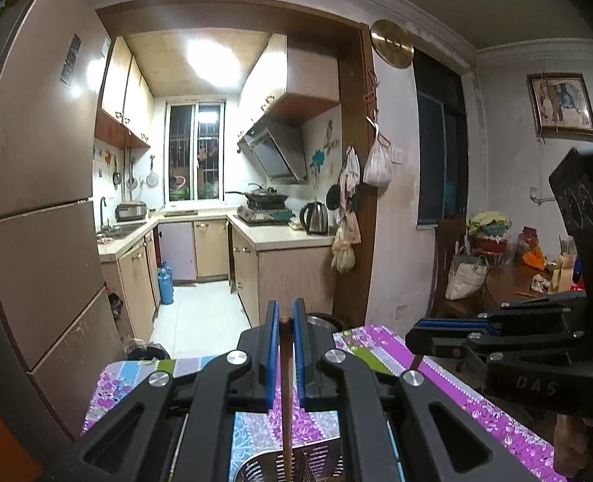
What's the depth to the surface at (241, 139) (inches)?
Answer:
The surface at (241, 139) sits about 104 in away.
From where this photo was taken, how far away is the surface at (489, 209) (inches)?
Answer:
It's roughly 67 in from the lens.
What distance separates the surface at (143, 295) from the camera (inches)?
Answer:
Its depth is about 60 in.
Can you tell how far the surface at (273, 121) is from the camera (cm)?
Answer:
Its depth is about 184 cm.
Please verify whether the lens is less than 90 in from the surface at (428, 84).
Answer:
Yep.
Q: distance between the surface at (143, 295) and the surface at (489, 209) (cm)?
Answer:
About 288 cm, straight-line.
